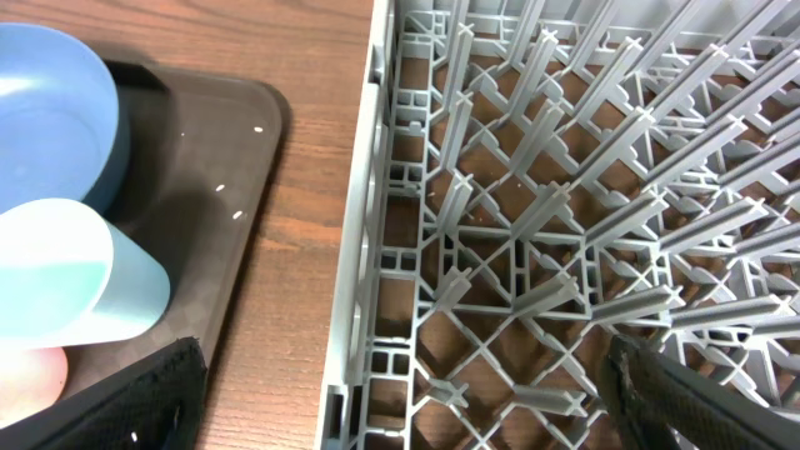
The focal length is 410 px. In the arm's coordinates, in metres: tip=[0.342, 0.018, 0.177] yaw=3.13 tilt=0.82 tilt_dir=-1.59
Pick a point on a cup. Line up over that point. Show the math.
Cup: pixel (84, 283)
Spot straight below the gripper: (393, 384)
Gap right in the image ≈ -0.204 m
Gap up in the image ≈ 0.059 m
Image right, in the arm's axes = (cos(yaw), sin(yaw)) = (cos(3.13), sin(3.13)) = (-1.000, 0.012)
Image up, in the arm's axes = (-sin(yaw), cos(yaw)) = (-0.012, -1.000)
Move = gap right × image right + gap up × image up = -0.204 × (-1.000, 0.012) + 0.059 × (-0.012, -1.000) = (0.203, -0.061) m
New position = tip + move = (0.342, 0.018) + (0.203, -0.061) = (0.545, -0.043) m
Distance to move = √(0.203² + (-0.061)²) = 0.212 m
Lined up before the move (within 0.02 m)? 0.212 ≥ 0.02, so no
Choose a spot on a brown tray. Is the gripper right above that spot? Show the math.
Brown tray: pixel (204, 118)
Spot straight below the gripper: (393, 384)
Gap right in the image ≈ -0.158 m
Gap up in the image ≈ 0.200 m
Image right, in the arm's axes = (cos(yaw), sin(yaw)) = (cos(3.13), sin(3.13)) = (-1.000, 0.012)
Image up, in the arm's axes = (-sin(yaw), cos(yaw)) = (-0.012, -1.000)
Move = gap right × image right + gap up × image up = -0.158 × (-1.000, 0.012) + 0.200 × (-0.012, -1.000) = (0.156, -0.202) m
New position = tip + move = (0.342, 0.018) + (0.156, -0.202) = (0.498, -0.184) m
Distance to move = √(0.156² + (-0.202)²) = 0.255 m
Lined up (within 0.02 m)? 0.255 ≥ 0.02, so no
